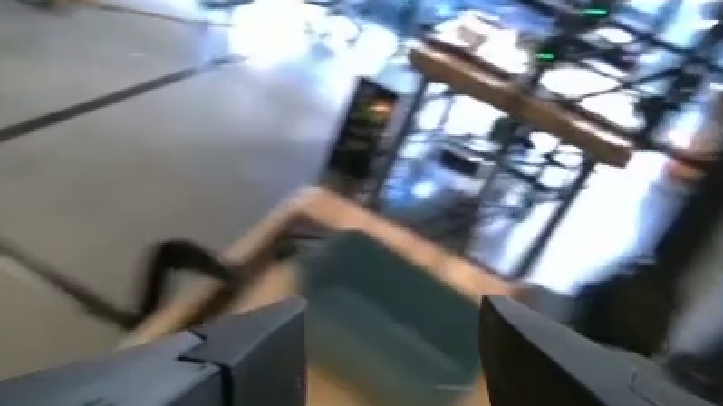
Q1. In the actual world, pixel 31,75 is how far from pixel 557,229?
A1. 7.4 ft

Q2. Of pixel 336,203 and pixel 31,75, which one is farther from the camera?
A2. pixel 31,75

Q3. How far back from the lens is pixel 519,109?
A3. 5.9 ft

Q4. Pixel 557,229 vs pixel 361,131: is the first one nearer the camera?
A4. yes

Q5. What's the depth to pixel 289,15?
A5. 15.4 ft

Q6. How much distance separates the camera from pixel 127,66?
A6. 9.7 ft

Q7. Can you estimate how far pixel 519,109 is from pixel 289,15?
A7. 10.9 ft

